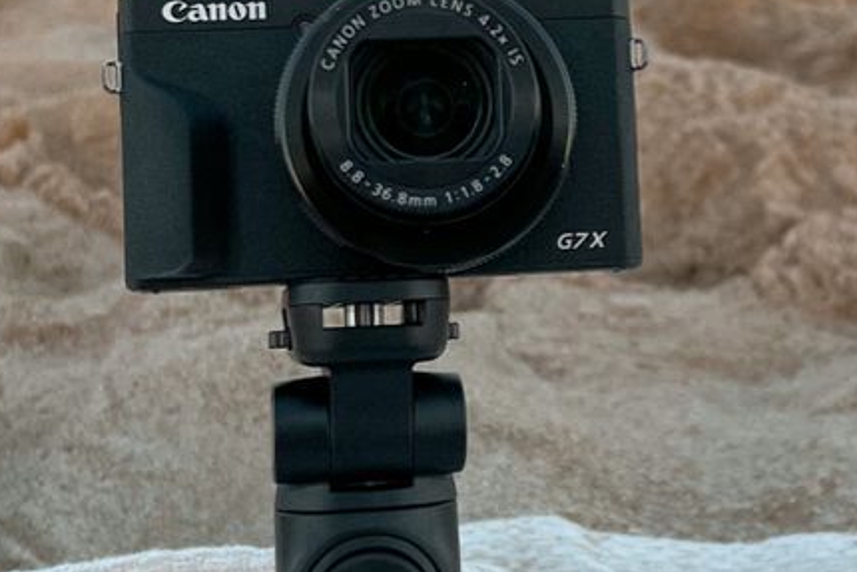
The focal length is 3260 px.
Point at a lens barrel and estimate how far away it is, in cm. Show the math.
Location: (427, 120)
Endpoints: (278, 90), (571, 152)
Span in the image = √((571 - 278)² + (152 - 90)²) = 299 px
Physical span ≈ 5.7 cm
Distance = focal length × physical span / span in the image = 3260 × 5.7 / 299 = 62.1 cm
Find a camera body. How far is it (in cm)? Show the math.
Location: (377, 128)
Endpoints: (122, 132), (630, 124)
Span in the image = √((630 - 122)² + (132 - 124)²) = 508 px
Physical span ≈ 10.0 cm
Distance = focal length × physical span / span in the image = 3260 × 10.0 / 508 = 64.2 cm
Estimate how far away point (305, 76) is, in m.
0.627
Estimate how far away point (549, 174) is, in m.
0.633
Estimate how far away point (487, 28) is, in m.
0.629
